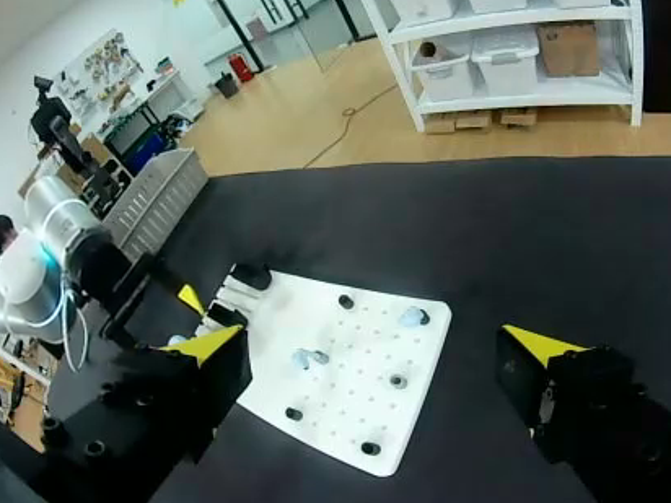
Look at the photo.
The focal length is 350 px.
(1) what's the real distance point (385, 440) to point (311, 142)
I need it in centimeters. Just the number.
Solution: 216.4
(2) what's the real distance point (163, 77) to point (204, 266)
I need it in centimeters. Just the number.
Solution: 457.3
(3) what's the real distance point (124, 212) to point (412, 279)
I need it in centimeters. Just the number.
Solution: 73.7
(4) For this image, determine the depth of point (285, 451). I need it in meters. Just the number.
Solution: 0.279
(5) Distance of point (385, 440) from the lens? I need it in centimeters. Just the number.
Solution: 24.2
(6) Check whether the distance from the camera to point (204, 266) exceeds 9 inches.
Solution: yes
